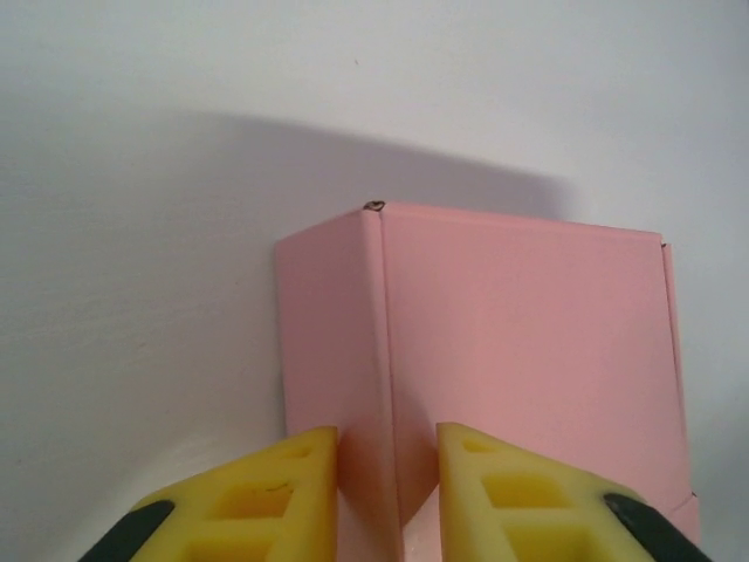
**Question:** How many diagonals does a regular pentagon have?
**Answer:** Five diagonals

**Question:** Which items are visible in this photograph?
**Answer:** A pink box and two yellow gripper fingers

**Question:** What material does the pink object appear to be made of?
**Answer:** It appears to be made of cardboard.

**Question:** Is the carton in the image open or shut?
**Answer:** Shut

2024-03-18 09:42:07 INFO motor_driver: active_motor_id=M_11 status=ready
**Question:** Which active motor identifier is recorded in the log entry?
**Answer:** The recorded active motor identifier is M_11.

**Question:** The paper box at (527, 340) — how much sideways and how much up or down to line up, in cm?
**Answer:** Aiming the tool tip at the paper box at (527, 340) without moving forward requires 3.6 cm right and 0.9 cm up.

